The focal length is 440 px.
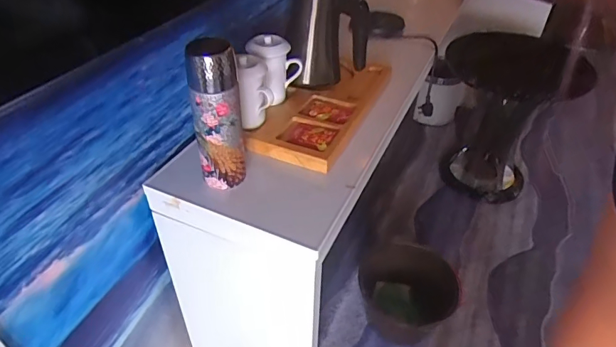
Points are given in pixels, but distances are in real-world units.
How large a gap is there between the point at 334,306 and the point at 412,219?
1.404ft

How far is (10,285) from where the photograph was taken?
53.3cm

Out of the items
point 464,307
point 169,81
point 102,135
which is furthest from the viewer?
point 464,307

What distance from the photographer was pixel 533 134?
70.00 inches

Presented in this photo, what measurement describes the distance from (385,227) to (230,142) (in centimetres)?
98.6

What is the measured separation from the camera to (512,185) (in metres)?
1.657

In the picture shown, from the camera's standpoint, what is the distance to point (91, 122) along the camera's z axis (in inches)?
22.37

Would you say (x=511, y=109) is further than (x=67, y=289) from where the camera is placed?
Yes

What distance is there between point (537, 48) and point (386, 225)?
0.738 meters

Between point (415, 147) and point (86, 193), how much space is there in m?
1.383

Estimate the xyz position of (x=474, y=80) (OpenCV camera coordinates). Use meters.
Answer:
(0.490, -0.273, 1.287)

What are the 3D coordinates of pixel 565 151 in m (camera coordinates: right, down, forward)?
(1.029, -0.087, 1.754)

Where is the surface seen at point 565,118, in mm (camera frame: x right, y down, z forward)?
(1066, -229, 1816)

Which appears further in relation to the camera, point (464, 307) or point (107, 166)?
point (464, 307)

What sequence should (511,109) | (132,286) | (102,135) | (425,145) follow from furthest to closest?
(425,145) → (511,109) → (132,286) → (102,135)

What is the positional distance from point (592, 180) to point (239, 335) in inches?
57.81

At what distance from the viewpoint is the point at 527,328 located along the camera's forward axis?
4.019ft

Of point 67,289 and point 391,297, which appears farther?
point 391,297

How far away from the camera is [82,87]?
0.511 meters

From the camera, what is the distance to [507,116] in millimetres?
1555

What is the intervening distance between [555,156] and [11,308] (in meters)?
1.817

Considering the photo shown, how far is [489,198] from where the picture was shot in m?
1.606

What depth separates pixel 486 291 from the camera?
51.61 inches
